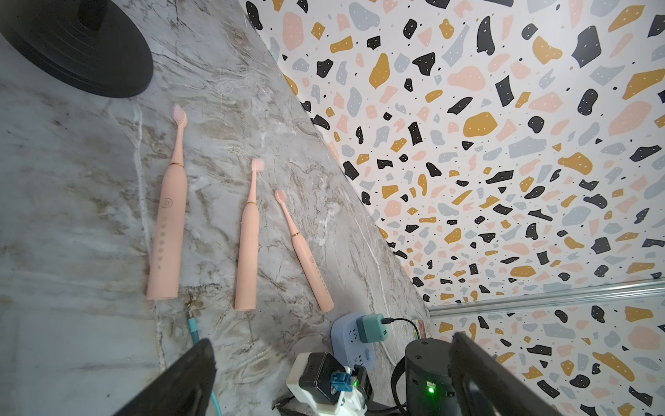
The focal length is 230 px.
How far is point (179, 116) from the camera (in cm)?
28.0
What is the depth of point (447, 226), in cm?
71.4
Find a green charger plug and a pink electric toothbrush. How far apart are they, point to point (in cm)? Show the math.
Green charger plug: at (372, 331), depth ≈ 41.3 cm
Pink electric toothbrush: at (248, 254), depth ≈ 29.9 cm
Gap across the image ≈ 23.2 cm
Depth gap = 41.3 - 29.9 = 11.4 cm
Total distance = √(gap across the image² + depth gap²) = √(23.2² + 11.4²) = 25.8 cm
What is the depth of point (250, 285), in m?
0.287
